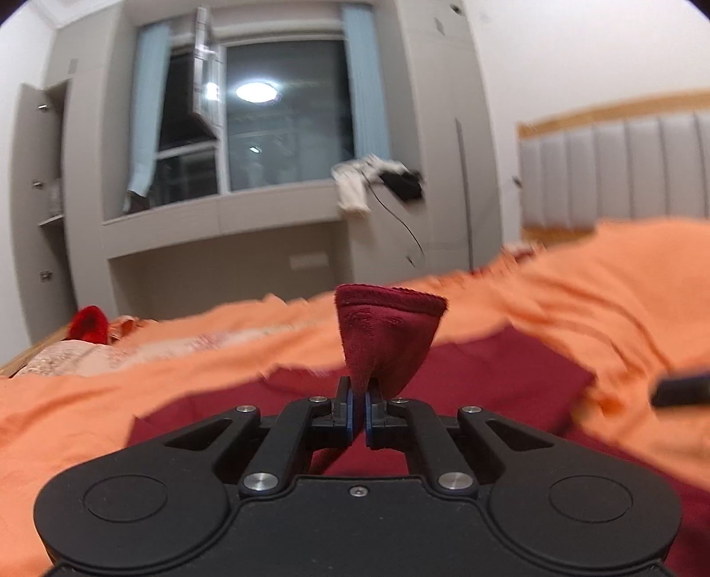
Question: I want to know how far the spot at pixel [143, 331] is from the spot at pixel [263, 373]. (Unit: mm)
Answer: roughly 815 mm

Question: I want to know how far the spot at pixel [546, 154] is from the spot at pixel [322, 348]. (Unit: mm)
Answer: roughly 1341 mm

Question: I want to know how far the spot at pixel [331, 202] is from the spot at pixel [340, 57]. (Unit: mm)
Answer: roughly 1696 mm

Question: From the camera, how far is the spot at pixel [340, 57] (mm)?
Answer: roughly 2247 mm

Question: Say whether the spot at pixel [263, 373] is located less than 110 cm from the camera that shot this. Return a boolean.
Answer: true

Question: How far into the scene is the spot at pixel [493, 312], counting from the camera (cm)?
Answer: roughly 54.8 cm

